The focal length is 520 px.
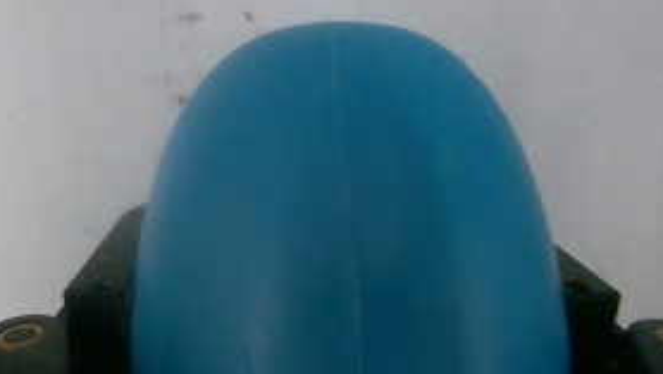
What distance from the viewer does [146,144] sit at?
20.9 cm

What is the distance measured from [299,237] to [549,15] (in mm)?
181

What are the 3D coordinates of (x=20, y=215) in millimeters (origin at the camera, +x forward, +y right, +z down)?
(212, -137, 13)

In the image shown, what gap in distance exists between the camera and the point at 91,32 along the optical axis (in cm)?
19.5

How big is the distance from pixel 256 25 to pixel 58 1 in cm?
7.8

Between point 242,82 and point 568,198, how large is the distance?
0.613 ft

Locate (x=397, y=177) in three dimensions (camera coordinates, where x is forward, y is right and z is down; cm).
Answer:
(7.5, 0.9, -0.1)

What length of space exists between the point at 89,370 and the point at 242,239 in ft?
0.104

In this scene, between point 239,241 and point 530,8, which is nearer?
point 239,241

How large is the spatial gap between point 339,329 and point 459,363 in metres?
0.015

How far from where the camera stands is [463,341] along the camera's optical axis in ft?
0.221

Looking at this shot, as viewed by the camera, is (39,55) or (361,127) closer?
(361,127)

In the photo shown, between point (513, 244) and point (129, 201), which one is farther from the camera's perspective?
point (129, 201)

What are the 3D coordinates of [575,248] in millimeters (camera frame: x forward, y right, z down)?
(236, 104, 27)

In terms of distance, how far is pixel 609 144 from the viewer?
0.741 feet

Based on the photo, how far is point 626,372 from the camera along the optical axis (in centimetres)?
7.5

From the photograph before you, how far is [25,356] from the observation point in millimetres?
61

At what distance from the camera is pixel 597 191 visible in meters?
0.230

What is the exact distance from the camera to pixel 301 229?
6.9 centimetres

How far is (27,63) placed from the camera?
196 millimetres

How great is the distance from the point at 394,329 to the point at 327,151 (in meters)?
0.026
